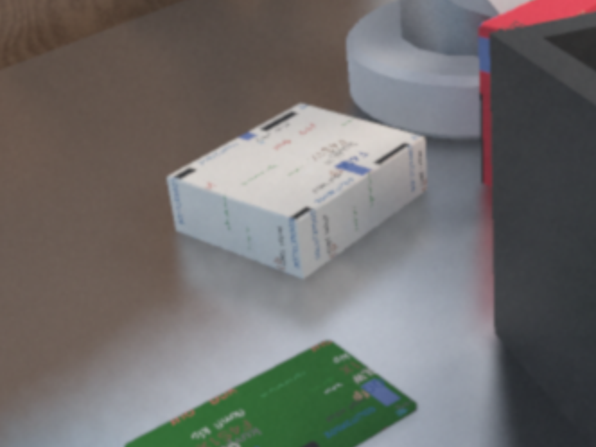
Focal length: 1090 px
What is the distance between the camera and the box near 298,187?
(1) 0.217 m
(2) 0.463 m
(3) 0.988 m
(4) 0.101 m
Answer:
(2) 0.463 m
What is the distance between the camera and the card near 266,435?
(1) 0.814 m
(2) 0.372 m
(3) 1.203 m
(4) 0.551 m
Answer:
(2) 0.372 m
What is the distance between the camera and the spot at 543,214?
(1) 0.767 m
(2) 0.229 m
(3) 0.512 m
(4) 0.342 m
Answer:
(4) 0.342 m
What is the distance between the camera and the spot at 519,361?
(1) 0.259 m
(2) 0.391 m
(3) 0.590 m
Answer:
(2) 0.391 m
